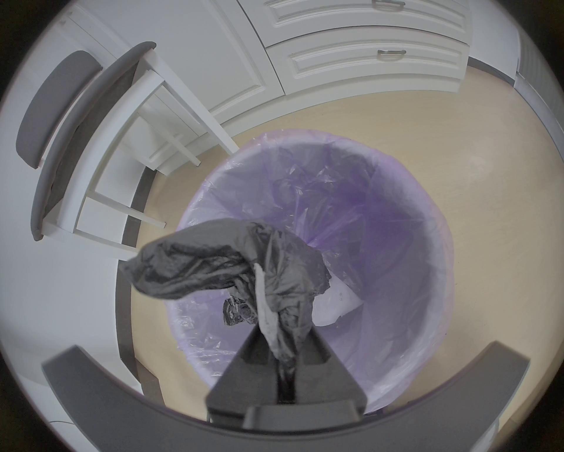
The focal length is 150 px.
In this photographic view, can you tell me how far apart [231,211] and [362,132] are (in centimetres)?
44.9

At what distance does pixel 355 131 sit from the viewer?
0.389m

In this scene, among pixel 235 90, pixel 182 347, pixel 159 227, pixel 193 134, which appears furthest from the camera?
pixel 159 227

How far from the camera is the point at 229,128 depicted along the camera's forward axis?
0.560 metres

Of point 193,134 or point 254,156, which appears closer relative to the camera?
point 254,156

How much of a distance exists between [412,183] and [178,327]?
0.222 metres

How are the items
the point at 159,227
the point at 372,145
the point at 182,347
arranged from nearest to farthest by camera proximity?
the point at 182,347
the point at 372,145
the point at 159,227

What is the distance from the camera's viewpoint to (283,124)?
0.513m

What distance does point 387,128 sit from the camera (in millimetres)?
353

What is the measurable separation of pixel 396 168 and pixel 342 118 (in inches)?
18.91

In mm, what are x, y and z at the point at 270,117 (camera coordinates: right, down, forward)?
(-44, -439, 536)

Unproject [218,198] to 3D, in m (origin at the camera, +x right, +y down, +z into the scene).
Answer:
(-0.070, -0.031, 0.161)

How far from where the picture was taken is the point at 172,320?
111 millimetres

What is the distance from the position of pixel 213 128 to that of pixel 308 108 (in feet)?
1.330

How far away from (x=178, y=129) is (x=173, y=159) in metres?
0.221

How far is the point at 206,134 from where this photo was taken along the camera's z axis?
0.572 m

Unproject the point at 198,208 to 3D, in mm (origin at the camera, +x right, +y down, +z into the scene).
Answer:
(-91, -19, 152)

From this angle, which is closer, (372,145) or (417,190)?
(417,190)

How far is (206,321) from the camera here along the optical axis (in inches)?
5.00

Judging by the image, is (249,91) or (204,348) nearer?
(204,348)

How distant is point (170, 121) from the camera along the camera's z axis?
0.454 metres

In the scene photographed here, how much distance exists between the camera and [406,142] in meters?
0.319
